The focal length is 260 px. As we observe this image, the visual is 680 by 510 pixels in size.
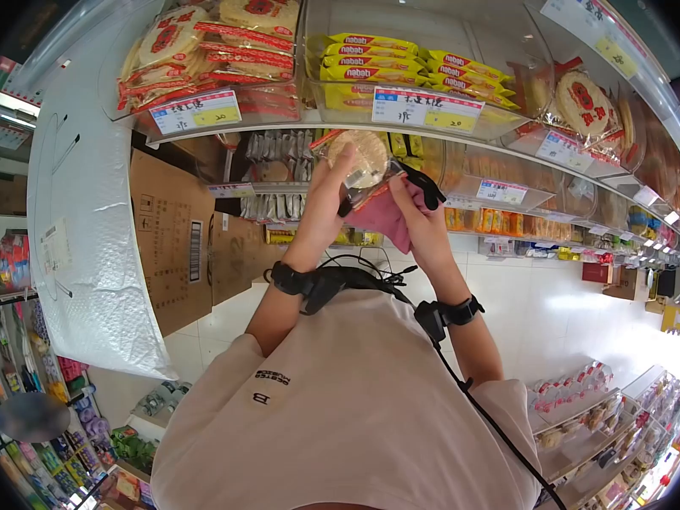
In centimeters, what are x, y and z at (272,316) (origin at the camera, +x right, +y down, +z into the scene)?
(-9.6, 8.8, 35.9)

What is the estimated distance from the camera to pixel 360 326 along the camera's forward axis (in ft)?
1.318

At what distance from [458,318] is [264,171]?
618mm

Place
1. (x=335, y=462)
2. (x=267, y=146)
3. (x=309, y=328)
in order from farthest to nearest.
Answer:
(x=267, y=146) > (x=309, y=328) > (x=335, y=462)

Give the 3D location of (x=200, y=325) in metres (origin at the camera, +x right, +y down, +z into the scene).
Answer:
(-0.973, 0.486, 1.582)

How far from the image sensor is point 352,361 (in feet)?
1.018

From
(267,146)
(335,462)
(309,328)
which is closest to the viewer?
(335,462)

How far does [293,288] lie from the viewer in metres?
0.347

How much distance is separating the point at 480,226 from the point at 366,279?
1.594 ft

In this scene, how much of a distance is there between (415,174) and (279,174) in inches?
19.47

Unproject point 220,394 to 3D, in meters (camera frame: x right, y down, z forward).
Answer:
(-0.128, 0.147, 0.228)

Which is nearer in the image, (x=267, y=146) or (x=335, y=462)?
(x=335, y=462)

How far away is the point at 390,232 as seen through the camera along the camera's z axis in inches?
14.37

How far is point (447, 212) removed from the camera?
0.825 metres

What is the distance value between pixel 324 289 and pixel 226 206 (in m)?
0.455

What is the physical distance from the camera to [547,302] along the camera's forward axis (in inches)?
59.48

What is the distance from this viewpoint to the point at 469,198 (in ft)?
1.616

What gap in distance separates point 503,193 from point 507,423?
1.223 ft

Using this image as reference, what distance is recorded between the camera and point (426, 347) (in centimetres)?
35.9

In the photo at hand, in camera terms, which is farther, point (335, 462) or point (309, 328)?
point (309, 328)

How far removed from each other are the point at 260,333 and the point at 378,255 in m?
1.238

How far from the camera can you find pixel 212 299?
60.4cm
